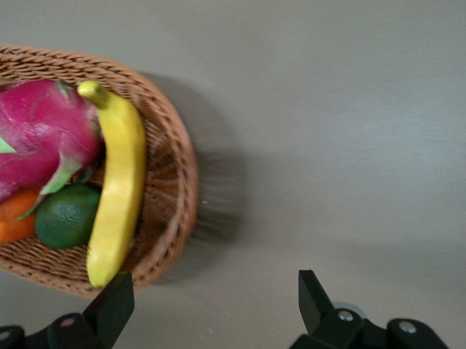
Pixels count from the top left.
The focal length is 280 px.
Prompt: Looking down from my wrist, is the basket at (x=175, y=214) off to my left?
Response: yes

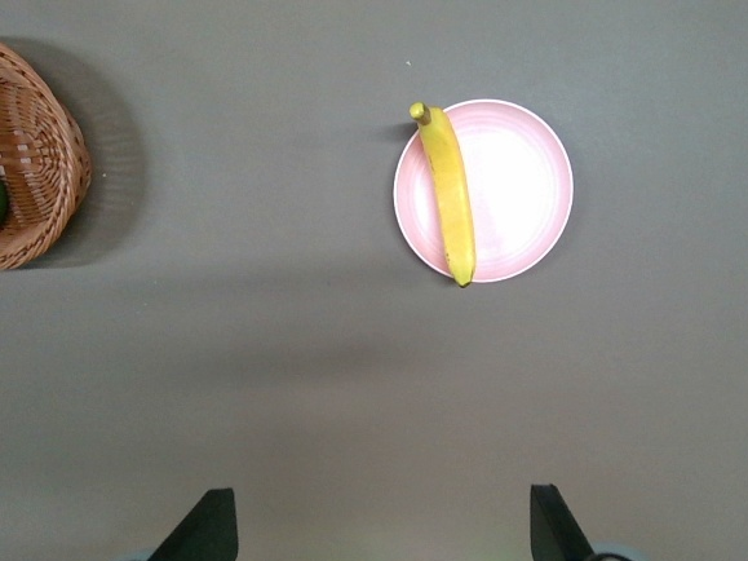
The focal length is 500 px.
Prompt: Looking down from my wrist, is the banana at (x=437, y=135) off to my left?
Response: no

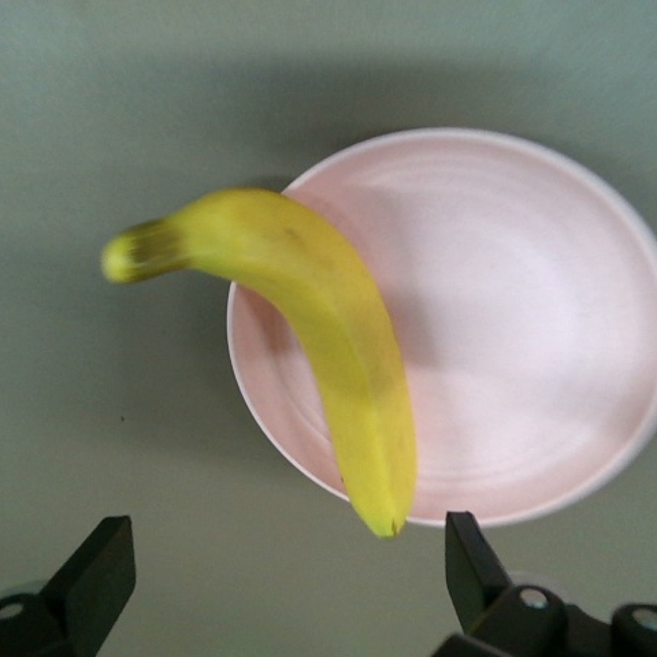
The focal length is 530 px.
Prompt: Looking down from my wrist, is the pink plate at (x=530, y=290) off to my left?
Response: no

